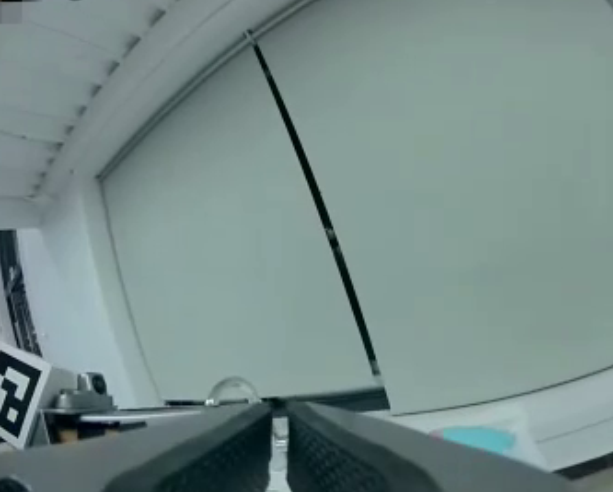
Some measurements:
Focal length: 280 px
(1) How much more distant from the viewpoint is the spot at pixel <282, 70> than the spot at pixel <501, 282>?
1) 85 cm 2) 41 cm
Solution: 2
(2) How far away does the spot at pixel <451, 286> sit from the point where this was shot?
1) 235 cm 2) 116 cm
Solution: 2
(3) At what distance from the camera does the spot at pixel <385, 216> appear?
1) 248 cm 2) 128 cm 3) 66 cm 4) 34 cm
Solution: 2
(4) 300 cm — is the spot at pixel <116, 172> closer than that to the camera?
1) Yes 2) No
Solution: 1
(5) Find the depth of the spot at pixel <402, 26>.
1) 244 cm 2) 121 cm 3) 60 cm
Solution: 2
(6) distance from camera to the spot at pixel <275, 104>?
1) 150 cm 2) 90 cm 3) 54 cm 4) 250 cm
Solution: 1
